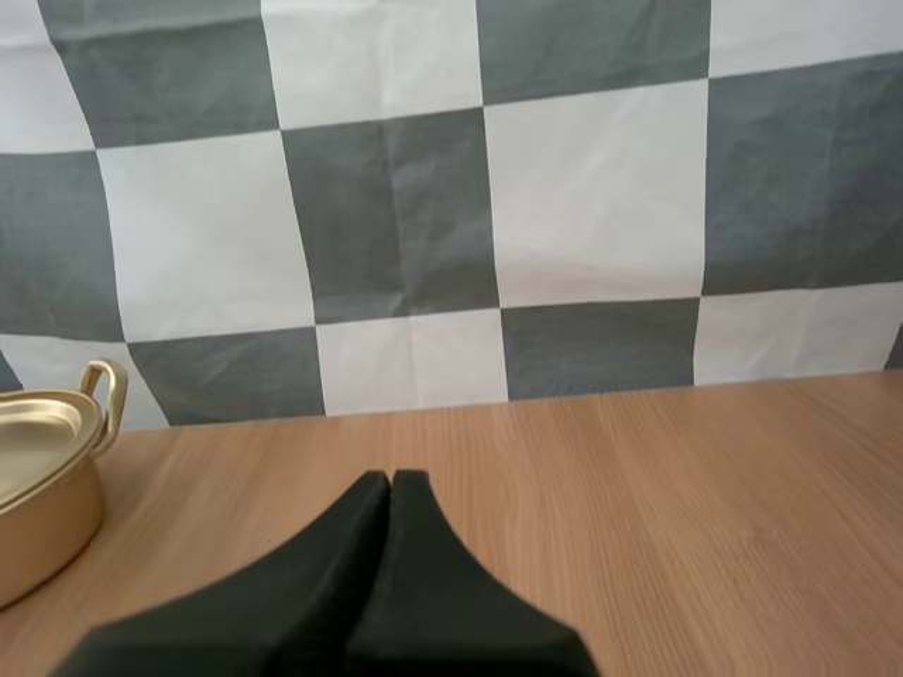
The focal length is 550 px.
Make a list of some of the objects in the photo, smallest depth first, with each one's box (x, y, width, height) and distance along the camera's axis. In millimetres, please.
gold metal pot: [0, 360, 127, 248]; 306 mm
checkered cloth: [0, 0, 903, 427]; 434 mm

